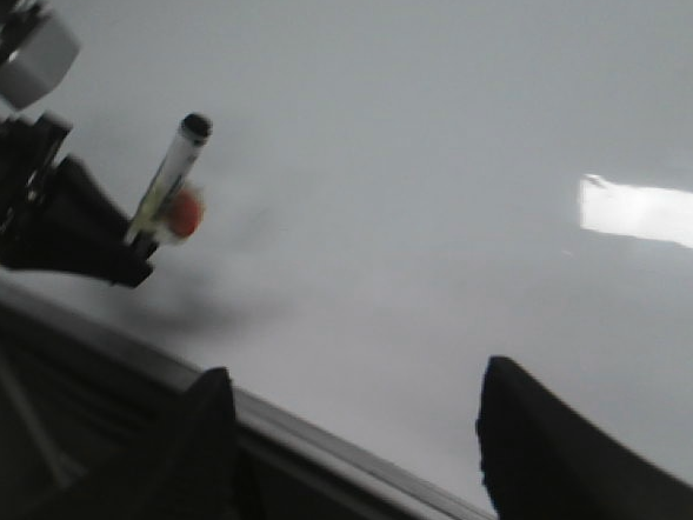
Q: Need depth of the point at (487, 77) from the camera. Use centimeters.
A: Approximately 39.5cm.
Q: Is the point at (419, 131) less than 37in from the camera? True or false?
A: True.
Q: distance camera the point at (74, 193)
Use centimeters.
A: Approximately 32.2cm.
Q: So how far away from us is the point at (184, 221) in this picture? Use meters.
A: Approximately 0.342m.
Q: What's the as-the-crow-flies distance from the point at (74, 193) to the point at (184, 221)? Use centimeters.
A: Approximately 5.9cm.
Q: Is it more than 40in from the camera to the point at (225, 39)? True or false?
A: False.
